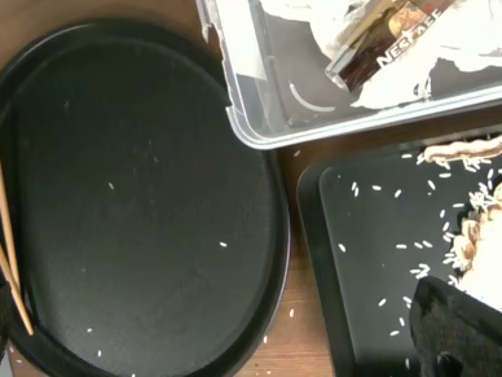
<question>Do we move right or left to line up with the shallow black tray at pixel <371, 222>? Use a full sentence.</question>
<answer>With the gripper as reference, the shallow black tray at pixel <371, 222> sits to the right.</answer>
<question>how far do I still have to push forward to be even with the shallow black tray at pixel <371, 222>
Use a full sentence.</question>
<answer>Looking down the gripper's axis, the fingertips are behind the shallow black tray at pixel <371, 222> by 18.7 cm.</answer>
